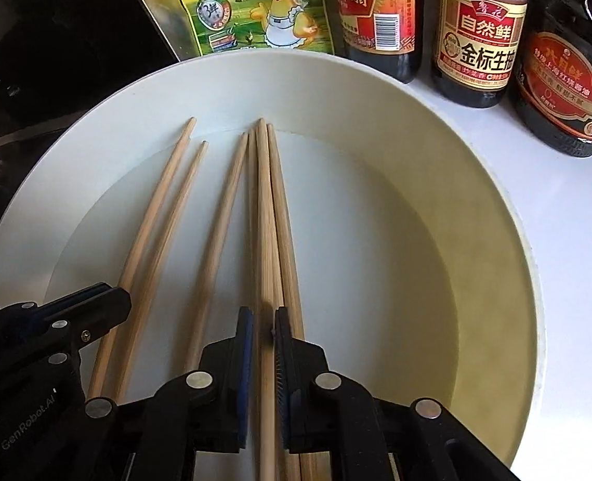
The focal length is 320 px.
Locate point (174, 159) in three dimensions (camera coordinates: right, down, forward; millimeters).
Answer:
(-79, -54, 194)

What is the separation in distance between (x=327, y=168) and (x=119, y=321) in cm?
13.7

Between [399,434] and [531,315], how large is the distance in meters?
0.054

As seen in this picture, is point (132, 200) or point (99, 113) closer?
point (99, 113)

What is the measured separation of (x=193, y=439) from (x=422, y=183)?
136 mm

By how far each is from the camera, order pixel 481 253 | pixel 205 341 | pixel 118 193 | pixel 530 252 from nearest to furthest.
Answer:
pixel 530 252 < pixel 481 253 < pixel 205 341 < pixel 118 193

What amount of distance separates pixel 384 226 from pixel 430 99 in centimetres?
13.7

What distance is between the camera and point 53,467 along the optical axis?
4.0 centimetres

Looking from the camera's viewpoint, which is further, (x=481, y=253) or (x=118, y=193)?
(x=118, y=193)

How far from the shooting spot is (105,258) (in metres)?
0.182

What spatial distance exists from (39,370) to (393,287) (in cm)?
14.6

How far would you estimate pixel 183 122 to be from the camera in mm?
194

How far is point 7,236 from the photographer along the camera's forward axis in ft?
0.489

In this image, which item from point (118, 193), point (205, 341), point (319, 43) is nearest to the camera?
point (205, 341)

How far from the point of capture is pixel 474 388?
0.103 m

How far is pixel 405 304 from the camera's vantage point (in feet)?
0.461

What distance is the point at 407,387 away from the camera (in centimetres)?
12.5

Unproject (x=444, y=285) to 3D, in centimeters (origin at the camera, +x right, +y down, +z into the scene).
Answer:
(7.1, 2.1, 14.0)

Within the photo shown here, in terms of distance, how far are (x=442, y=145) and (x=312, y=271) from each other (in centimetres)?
8.4

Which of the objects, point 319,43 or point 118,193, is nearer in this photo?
point 118,193

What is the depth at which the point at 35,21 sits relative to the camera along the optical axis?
169 millimetres

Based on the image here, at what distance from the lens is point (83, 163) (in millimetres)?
181

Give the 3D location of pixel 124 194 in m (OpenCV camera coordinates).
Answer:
(-0.120, -0.033, 0.201)
